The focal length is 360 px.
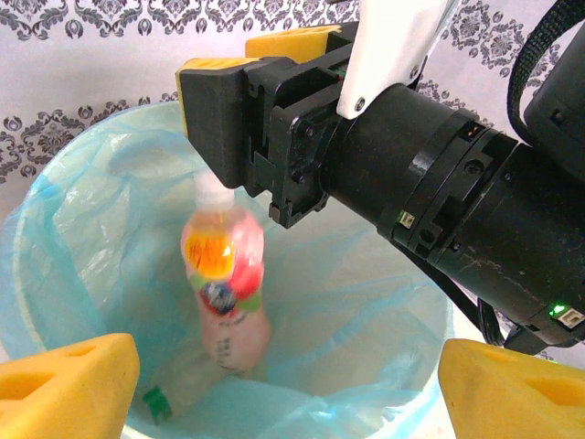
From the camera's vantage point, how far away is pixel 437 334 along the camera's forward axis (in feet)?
0.711

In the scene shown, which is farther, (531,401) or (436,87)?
(436,87)

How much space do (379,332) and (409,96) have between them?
0.578 ft

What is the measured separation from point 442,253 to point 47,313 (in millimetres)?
180

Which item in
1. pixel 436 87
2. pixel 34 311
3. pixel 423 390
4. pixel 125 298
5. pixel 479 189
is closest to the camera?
pixel 479 189

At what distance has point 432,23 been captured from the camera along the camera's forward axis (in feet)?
0.432

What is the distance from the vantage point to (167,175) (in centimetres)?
32.2

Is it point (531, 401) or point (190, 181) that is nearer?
point (531, 401)

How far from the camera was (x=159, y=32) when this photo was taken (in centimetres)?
33.7

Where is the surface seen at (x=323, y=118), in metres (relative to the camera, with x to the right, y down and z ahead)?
(0.013, -0.038, 0.131)

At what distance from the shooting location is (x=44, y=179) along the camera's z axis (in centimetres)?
20.0

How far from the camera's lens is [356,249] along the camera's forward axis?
0.314 m

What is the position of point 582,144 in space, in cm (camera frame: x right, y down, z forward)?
(7.7, -2.0, 9.3)

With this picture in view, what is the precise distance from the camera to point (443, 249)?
0.427 feet

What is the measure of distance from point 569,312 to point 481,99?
1.948 feet

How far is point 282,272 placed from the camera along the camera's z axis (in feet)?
1.201

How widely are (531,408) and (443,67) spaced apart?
682 millimetres

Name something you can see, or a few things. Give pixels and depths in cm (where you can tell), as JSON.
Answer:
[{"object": "green-capped bottle", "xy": [157, 402]}, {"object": "liner", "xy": [366, 303], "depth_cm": 28.6}, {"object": "pink-and-orange labelled bottle", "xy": [224, 284]}]
